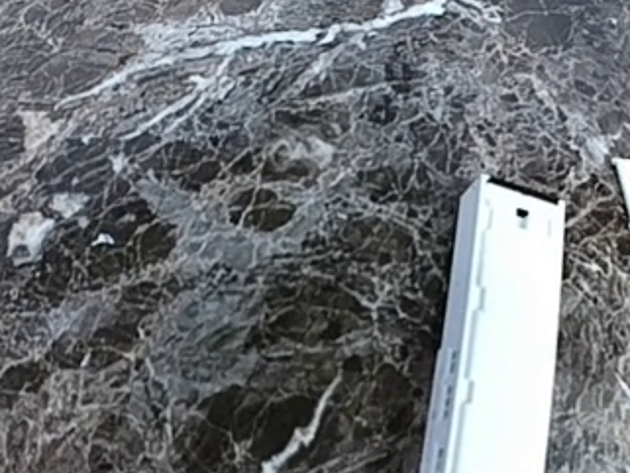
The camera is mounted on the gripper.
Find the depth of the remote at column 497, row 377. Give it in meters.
0.172 m

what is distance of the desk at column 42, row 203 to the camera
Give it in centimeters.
19.0 cm

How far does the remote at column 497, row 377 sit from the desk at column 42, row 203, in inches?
5.5 in

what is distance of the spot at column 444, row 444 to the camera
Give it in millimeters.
167 mm

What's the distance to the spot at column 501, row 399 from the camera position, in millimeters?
170 mm

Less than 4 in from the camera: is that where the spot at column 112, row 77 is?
no

